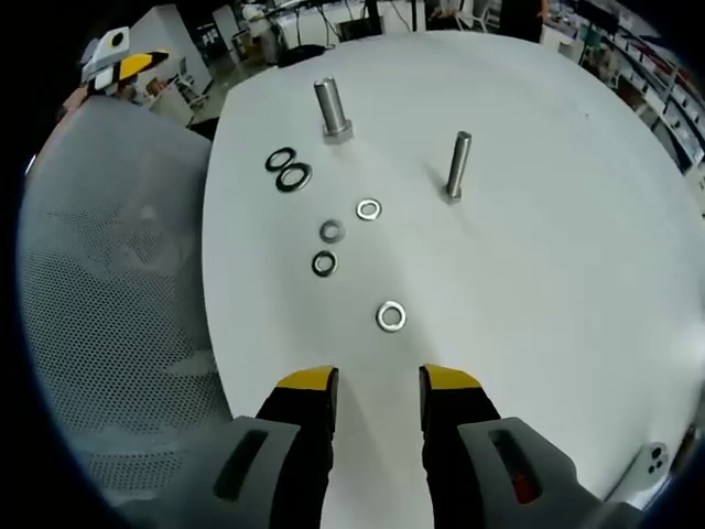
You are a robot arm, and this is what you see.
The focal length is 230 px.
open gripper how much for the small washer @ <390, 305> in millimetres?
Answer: 18
